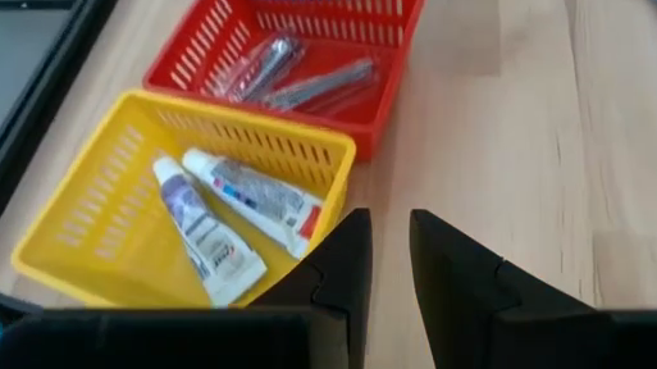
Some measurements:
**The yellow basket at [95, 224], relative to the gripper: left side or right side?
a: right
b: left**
b

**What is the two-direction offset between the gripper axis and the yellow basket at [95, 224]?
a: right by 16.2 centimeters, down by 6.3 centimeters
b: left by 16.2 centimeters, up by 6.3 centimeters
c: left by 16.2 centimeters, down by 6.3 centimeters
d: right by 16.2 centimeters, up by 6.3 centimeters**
c

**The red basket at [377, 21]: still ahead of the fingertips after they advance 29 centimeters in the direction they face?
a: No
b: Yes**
a

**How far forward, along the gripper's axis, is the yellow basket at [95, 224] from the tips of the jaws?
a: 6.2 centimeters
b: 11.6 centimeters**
b

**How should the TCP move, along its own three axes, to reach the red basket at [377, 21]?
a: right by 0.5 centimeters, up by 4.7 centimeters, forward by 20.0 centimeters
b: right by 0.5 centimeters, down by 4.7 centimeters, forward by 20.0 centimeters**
a

